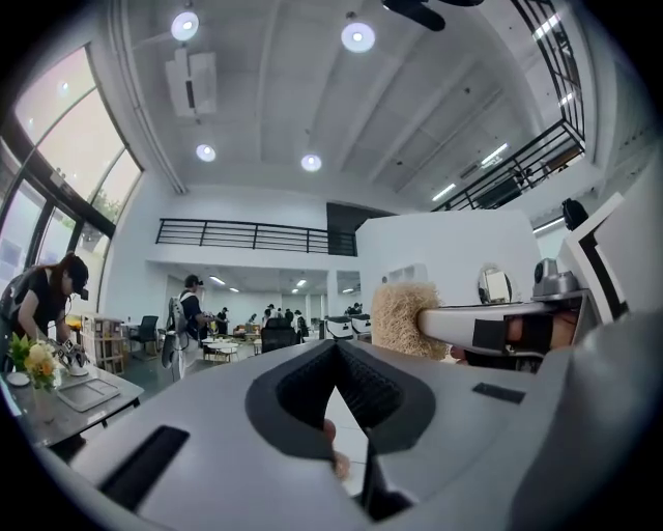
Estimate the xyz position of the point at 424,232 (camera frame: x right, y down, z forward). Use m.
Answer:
(1.589, -0.541, 2.485)

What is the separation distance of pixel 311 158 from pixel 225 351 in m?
4.596

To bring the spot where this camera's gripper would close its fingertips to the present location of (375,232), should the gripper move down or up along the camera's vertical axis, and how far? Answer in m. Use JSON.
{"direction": "up", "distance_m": 0.842}

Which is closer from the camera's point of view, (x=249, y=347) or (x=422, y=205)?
(x=249, y=347)

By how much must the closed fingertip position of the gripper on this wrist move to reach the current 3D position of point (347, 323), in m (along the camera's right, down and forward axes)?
(0.290, 1.172, 2.996)

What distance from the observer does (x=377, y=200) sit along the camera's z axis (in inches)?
223.56

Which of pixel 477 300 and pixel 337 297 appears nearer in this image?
pixel 477 300

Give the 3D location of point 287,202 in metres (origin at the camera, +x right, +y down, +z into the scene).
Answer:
(-1.420, -1.902, 4.592)

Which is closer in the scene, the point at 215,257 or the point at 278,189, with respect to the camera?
the point at 215,257

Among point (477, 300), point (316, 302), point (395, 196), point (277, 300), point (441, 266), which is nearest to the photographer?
point (477, 300)

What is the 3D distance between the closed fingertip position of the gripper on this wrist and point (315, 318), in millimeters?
8034

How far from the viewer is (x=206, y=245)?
135.76 inches

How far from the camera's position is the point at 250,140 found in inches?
138.07

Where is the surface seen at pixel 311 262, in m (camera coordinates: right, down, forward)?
(-0.586, -0.023, 4.171)

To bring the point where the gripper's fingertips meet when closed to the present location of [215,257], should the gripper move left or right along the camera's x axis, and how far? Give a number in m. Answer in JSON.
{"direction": "left", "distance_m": 2.865}

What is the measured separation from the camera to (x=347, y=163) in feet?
16.453

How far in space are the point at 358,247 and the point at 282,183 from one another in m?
3.167

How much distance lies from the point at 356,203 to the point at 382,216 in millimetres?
1322

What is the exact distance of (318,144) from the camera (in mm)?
4143

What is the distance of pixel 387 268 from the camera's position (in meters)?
3.341

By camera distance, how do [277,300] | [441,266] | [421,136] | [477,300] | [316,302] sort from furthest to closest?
1. [316,302]
2. [277,300]
3. [421,136]
4. [441,266]
5. [477,300]

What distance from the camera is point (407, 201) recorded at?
6346 mm

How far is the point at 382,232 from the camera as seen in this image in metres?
3.585

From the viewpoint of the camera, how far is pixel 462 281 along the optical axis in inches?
71.14

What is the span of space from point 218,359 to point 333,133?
664.3 cm

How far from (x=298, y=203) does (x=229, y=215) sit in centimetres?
210.4

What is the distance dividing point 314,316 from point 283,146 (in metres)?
7.281
